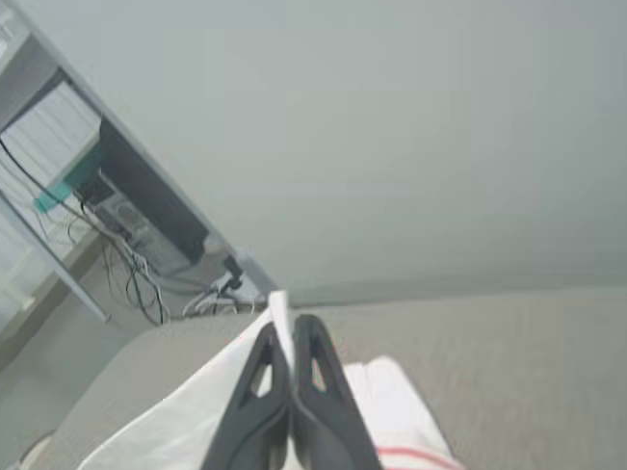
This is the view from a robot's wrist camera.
The z-distance from the camera to the surface at (69, 243) is 1954 mm.
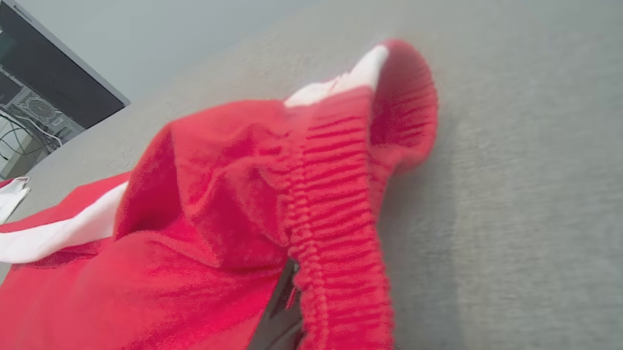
The z-distance from the camera to the surface at (149, 342) is 116 mm.
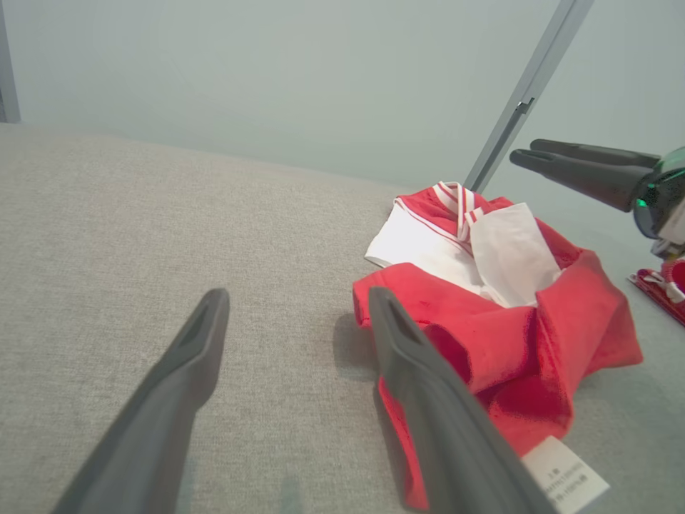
The z-distance from the camera to the surface at (24, 259) is 186 mm.
